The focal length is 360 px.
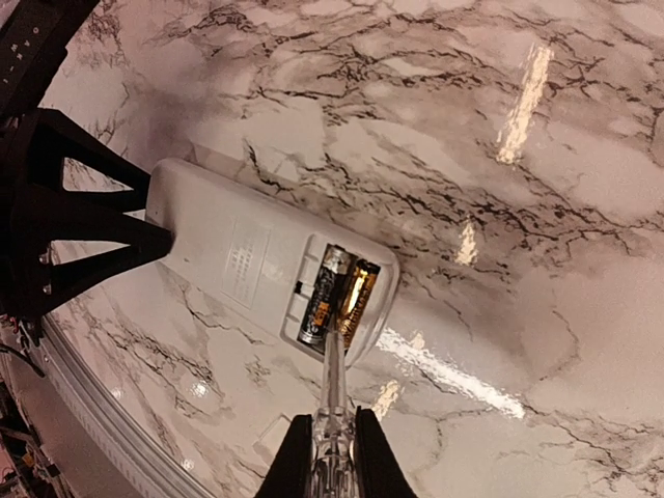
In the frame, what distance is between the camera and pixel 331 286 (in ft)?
0.434

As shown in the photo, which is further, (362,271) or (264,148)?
(264,148)

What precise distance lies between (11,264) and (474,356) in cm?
18.5

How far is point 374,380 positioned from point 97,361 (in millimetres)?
269

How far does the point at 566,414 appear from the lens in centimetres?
10.9

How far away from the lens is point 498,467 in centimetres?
12.5

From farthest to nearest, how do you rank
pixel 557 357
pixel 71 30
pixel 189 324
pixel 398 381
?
pixel 189 324 > pixel 398 381 > pixel 557 357 > pixel 71 30

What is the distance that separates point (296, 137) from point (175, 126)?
0.081 m

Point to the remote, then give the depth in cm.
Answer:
(239, 244), 14.6 cm

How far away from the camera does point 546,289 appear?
110 millimetres

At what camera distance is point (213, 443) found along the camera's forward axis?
0.208 m

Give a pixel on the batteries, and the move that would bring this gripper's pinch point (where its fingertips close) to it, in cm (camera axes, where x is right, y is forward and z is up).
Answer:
(334, 291), offset (0.2, 3.8, 3.5)

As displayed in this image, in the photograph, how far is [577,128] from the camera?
9.7cm

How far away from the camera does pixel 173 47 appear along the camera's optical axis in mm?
175

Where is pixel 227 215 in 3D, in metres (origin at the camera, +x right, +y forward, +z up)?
(-0.040, 0.147, 0.013)

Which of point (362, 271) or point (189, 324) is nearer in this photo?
point (362, 271)

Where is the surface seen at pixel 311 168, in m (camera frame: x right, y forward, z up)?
(-0.005, 0.146, 0.032)

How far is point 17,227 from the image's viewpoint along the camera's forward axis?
0.097 metres

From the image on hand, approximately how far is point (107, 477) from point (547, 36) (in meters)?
0.576
